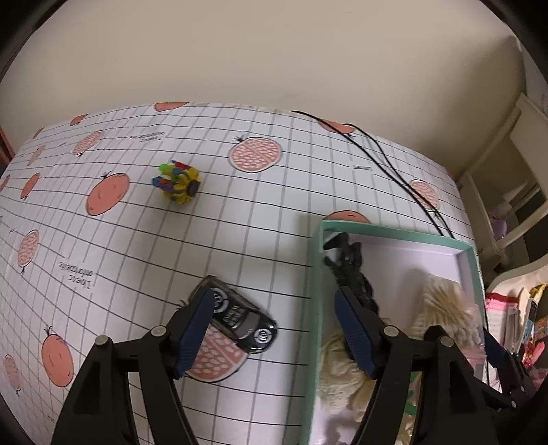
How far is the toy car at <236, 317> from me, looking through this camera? Around 13.5 centimetres
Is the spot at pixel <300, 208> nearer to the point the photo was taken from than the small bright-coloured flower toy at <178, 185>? Nope
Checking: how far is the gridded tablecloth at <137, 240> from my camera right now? Around 17.9 centimetres
